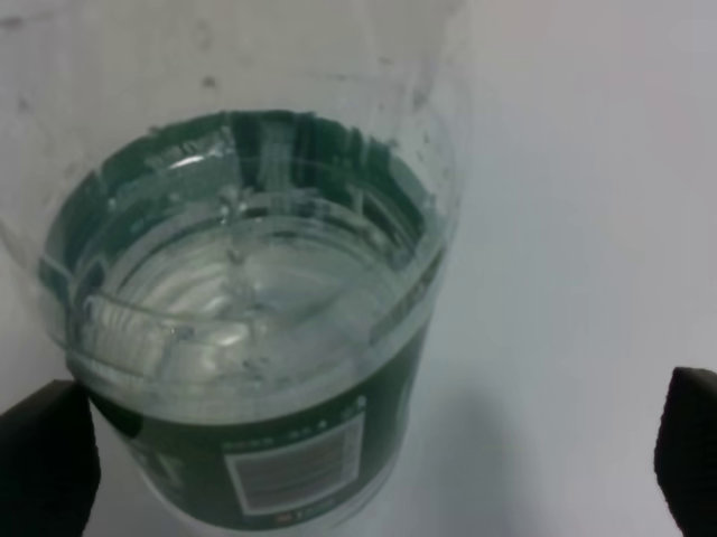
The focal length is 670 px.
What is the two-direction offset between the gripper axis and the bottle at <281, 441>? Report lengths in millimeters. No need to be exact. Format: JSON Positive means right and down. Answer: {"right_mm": -15, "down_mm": -17}
